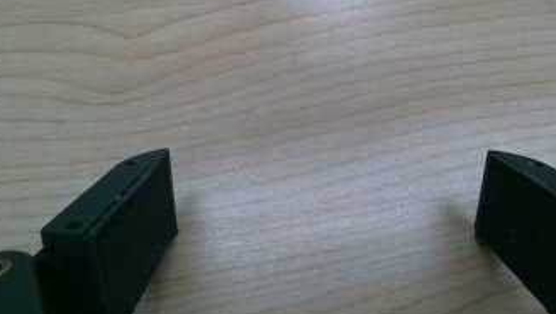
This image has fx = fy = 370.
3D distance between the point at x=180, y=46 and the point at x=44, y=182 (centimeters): 6.1
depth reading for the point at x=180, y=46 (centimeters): 13.1
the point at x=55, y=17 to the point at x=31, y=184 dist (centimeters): 6.7
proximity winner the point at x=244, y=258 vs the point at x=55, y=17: point at x=244, y=258
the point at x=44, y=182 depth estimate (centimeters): 11.1
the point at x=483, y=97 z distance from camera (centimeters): 11.9
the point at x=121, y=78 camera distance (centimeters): 12.6
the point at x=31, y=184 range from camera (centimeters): 11.0
